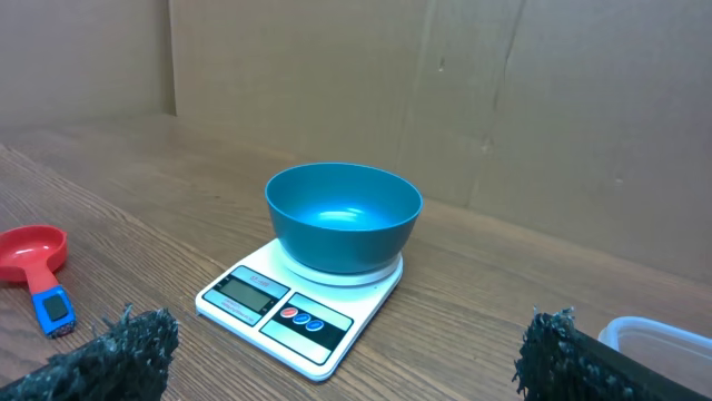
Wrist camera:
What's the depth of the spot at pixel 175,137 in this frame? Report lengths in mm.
823 millimeters
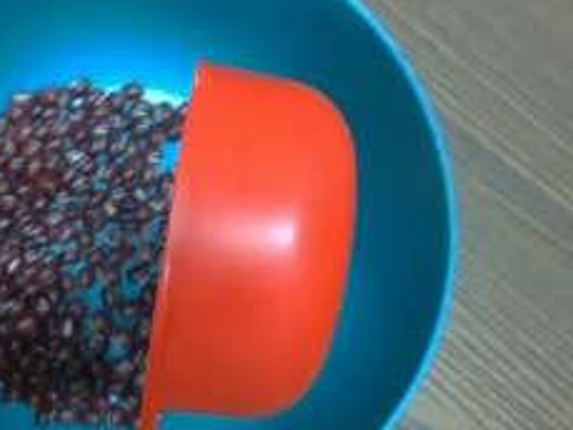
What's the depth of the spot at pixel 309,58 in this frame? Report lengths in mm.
249 millimeters
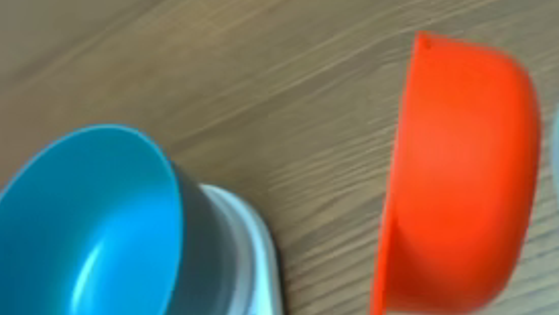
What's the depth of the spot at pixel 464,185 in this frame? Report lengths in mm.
116 millimeters
